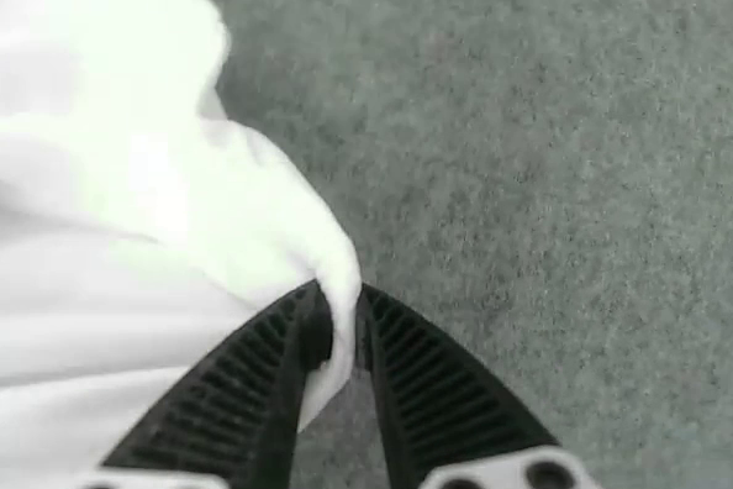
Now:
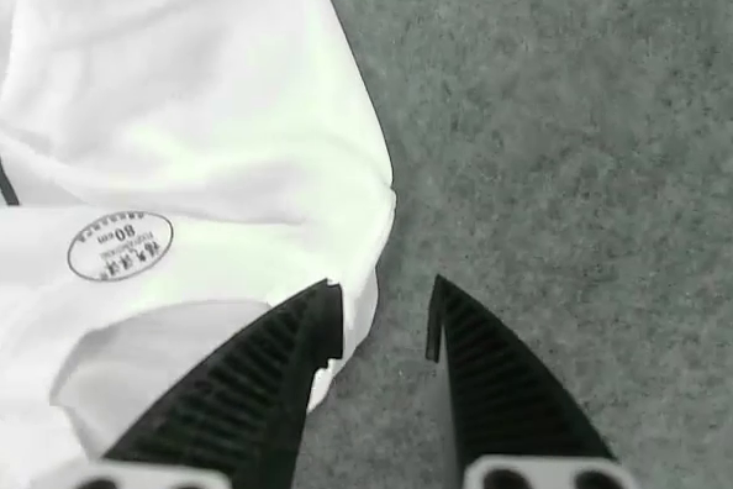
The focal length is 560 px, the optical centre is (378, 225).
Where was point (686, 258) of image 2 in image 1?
[572, 270]
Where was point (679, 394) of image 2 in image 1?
[606, 417]
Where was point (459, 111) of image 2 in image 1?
[312, 152]
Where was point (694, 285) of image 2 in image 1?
[587, 297]
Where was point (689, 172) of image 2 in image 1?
[550, 183]
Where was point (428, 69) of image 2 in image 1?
[270, 112]
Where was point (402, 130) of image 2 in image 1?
hidden
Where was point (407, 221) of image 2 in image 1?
hidden
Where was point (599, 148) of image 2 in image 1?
[462, 172]
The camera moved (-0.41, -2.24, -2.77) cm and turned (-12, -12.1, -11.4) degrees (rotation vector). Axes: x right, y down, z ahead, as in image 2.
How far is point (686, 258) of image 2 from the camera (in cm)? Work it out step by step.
Match in image 1: (572, 270)
Lens distortion: small
Corrected for the turn = (572, 270) rotated by (12, 12.1, 11.4) degrees = (714, 205)
Disparity in y = 205 - 258 = -53 px
Pixels from centre = 205 - 225 = -20 px
Depth = (focal length × move down - pixels from centre × move ahead) / disparity = (560 × (-2.24) - (-20) × (-2.77)) / (-53) = (-1254.4 - 55.4) / (-53) = -1309.8 / (-53) = 24.7 cm
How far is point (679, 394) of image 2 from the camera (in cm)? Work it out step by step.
Match in image 1: (606, 417)
Lens distortion: small
Corrected for the turn = (606, 417) rotated by (12, 12.1, 11.4) degrees = (704, 361)
Disparity in y = 361 - 394 = -33 px
Pixels from centre = 361 - 225 = 136 px
Depth = (focal length × move down - pixels from centre × move ahead) / disparity = (560 × (-2.24) - 136 × (-2.77)) / (-33) = (-1254.4 - (-376.72)) / (-33) = -877.68 / (-33) = 26.6 cm
